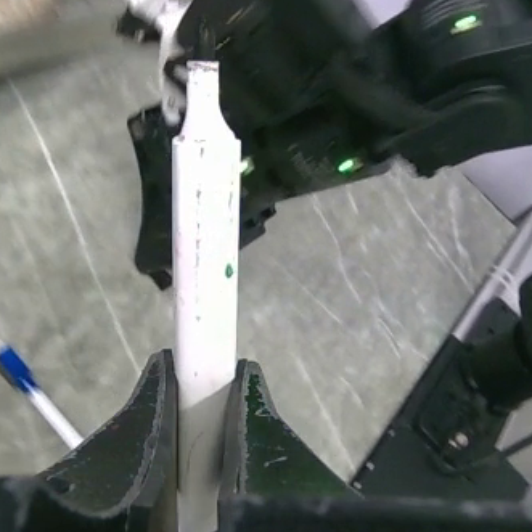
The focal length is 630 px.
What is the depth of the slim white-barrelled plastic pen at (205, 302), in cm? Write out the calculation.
True span: about 1.1 cm
Edge pixels: (175, 302), (237, 302)
Span in the image = 237 - 175 = 62 px
Distance = focal length * true span / span in the image = 630 * 1.1 / 62 = 11.2 cm
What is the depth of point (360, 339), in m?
0.524
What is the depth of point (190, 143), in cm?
10.7
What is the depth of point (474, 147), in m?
0.281
